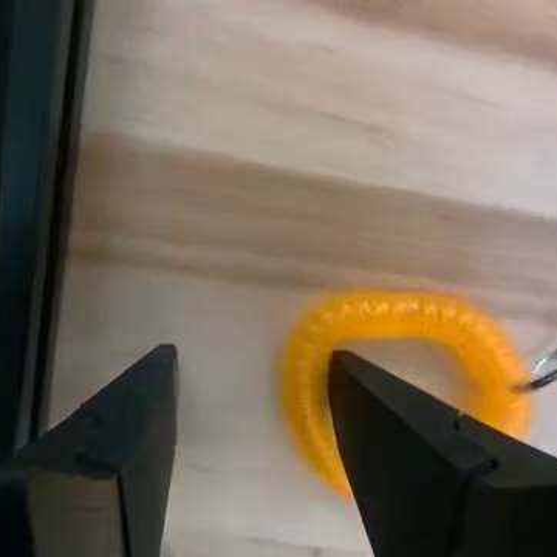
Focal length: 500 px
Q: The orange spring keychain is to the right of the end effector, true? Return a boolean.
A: true
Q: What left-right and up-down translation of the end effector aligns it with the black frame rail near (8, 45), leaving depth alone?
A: left: 47 mm, then up: 65 mm
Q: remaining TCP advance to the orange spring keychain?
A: 6 mm
